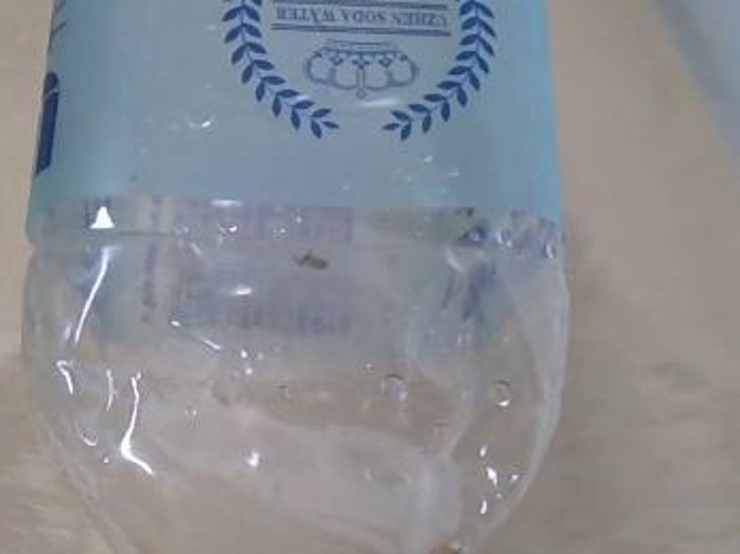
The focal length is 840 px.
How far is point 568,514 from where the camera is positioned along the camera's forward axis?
288 millimetres

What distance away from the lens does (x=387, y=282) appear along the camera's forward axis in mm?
83

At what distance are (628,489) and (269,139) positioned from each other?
10.23 inches

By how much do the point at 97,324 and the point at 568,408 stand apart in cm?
25.1

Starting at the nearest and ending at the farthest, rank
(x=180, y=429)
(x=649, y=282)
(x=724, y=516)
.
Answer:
1. (x=180, y=429)
2. (x=724, y=516)
3. (x=649, y=282)

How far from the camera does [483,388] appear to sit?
3.34 inches

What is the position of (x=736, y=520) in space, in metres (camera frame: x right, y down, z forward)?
(0.137, 0.092, 0.324)

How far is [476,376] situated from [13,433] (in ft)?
0.554

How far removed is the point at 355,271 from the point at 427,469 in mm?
21

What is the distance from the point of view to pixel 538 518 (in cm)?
28.2

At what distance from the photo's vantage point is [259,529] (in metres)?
0.077

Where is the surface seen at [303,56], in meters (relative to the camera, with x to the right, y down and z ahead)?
(-0.007, -0.022, 0.087)

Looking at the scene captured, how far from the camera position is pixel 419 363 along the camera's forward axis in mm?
83

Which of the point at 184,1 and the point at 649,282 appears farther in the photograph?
the point at 649,282

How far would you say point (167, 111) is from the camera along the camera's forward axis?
8.4cm

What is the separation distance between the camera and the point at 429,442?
0.270ft

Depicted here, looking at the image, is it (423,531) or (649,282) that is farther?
(649,282)

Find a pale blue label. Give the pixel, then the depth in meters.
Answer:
[293, 169], 0.083 meters
